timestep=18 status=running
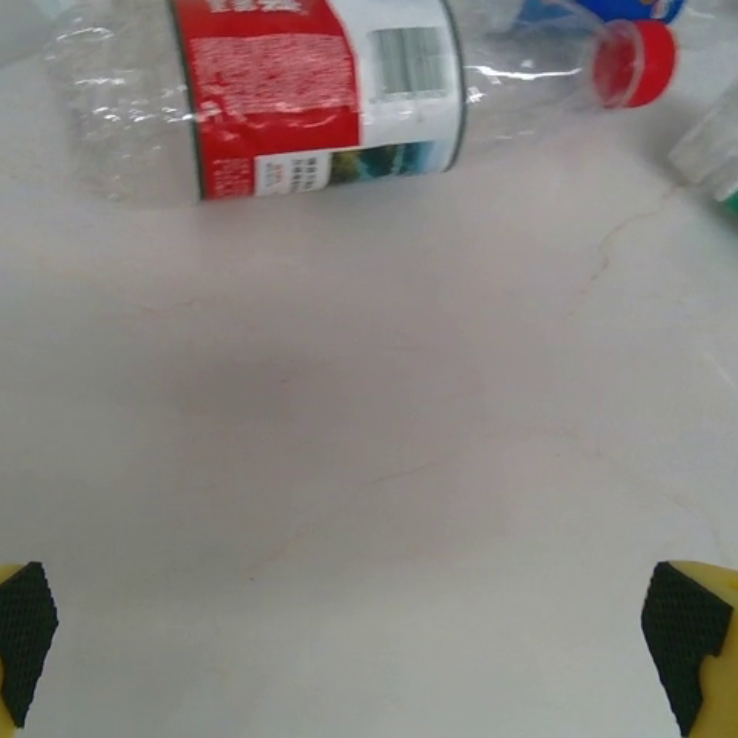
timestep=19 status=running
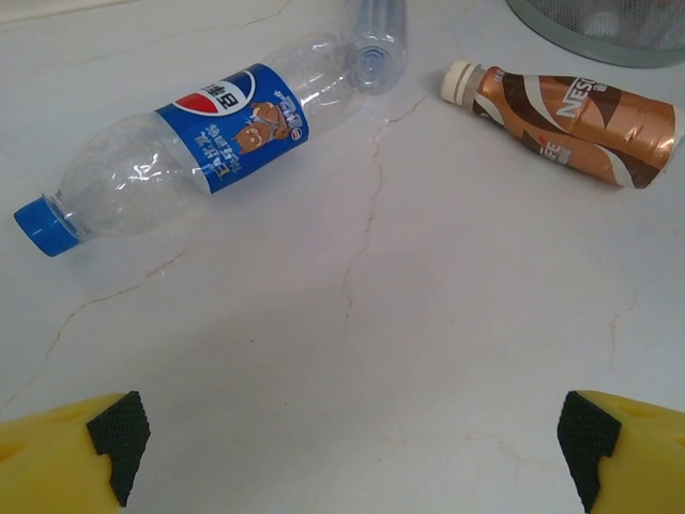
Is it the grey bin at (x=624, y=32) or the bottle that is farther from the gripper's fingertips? The grey bin.
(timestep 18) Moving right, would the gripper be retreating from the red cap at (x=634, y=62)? No.
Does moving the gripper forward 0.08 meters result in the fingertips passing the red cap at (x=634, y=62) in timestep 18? No.
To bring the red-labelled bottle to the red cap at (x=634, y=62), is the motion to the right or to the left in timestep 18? Right.
